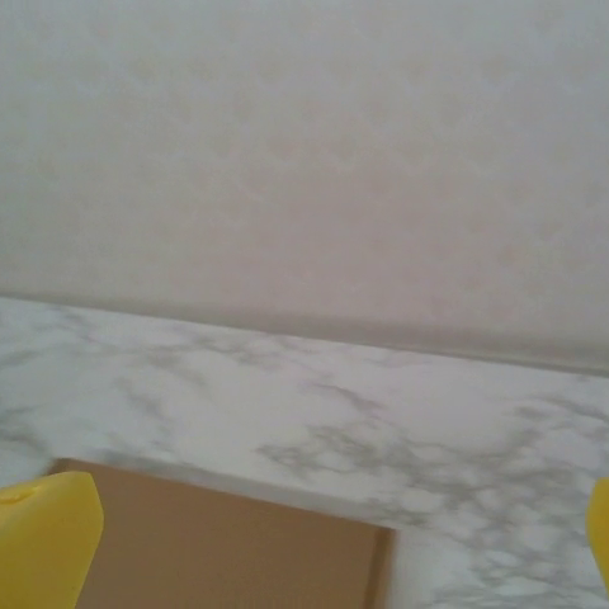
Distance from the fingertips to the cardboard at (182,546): 36.5 centimeters.
